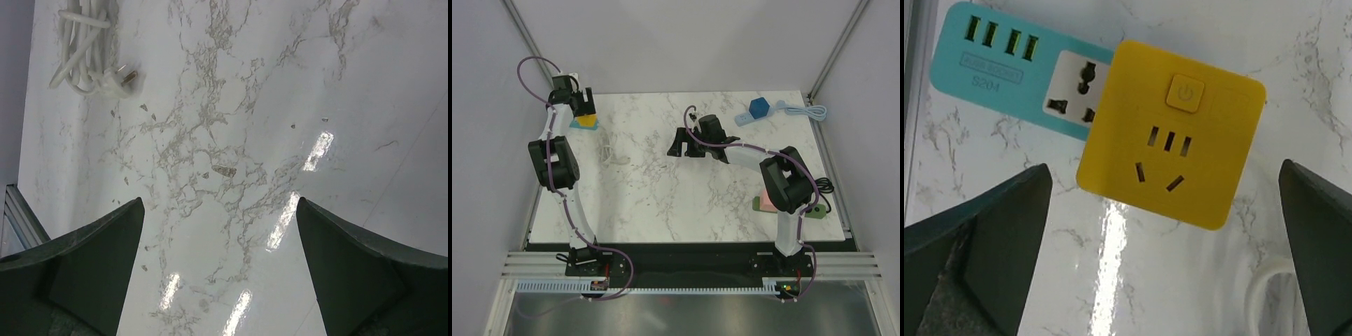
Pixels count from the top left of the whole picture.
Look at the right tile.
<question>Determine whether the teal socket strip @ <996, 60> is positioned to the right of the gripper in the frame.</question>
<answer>nope</answer>
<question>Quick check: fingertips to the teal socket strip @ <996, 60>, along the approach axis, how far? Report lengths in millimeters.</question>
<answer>approximately 76 millimeters</answer>
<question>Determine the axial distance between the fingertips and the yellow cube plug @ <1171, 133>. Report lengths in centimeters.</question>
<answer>approximately 1.5 centimeters</answer>
